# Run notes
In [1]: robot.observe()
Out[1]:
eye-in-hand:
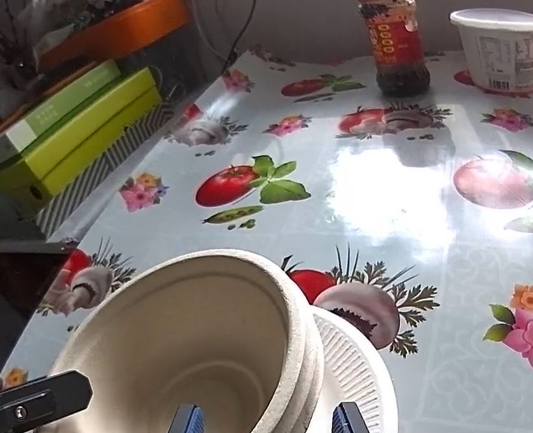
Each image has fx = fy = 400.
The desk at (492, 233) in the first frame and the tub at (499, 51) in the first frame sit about 25.8 cm from each other.
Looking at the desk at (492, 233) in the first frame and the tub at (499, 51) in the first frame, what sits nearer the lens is the desk.
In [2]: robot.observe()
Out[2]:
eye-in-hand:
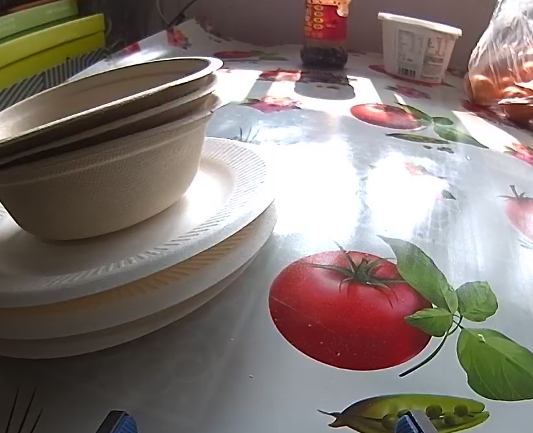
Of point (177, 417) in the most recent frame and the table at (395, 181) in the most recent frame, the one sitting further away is the table at (395, 181) in the most recent frame.
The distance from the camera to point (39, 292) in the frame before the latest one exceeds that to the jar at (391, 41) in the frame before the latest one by 50.7 cm.
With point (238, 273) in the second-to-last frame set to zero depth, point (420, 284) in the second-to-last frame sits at 4.9 cm.
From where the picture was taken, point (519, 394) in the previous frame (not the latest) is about 15.0 cm away.
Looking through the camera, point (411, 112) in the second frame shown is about 37.5 cm away.
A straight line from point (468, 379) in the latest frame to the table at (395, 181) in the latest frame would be 14.7 cm long.
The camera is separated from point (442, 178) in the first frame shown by 29.8 cm.
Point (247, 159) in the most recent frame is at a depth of 21.3 cm.
